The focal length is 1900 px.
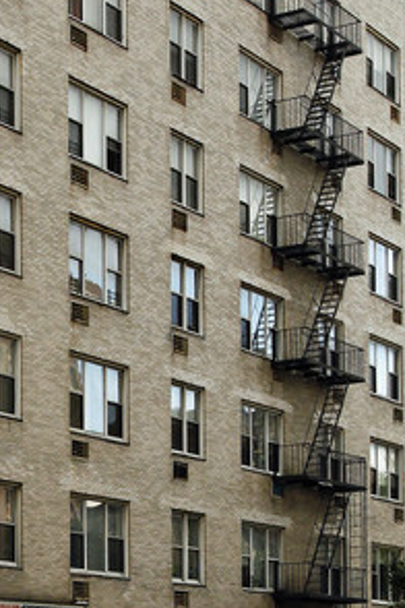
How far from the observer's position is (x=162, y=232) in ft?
146

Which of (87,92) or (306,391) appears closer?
(87,92)

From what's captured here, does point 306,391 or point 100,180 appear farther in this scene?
point 306,391

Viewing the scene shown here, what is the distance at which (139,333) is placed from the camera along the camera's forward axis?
4318 cm

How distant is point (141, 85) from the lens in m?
44.0

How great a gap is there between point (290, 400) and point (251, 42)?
953 centimetres

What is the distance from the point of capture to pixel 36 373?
38921 mm

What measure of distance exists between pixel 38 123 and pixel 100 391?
620 centimetres

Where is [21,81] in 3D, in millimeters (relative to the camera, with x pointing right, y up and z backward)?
(-3754, 4610, -39170)

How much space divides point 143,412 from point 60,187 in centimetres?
586

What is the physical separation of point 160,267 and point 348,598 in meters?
11.7

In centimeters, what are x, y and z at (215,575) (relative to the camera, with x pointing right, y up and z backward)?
(32, -649, -4570)

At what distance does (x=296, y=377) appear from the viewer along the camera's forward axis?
50.9m

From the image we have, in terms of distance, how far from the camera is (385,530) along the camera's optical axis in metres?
55.8

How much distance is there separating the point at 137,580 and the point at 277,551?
311 inches

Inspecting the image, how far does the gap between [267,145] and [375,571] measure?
13.1 metres

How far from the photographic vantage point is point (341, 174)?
53.1m

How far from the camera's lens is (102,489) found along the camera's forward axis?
41.2m

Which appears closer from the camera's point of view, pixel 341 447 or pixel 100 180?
pixel 100 180

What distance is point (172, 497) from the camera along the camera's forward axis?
44.1 metres

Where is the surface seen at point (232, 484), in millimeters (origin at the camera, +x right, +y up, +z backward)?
(735, -4446, -46995)
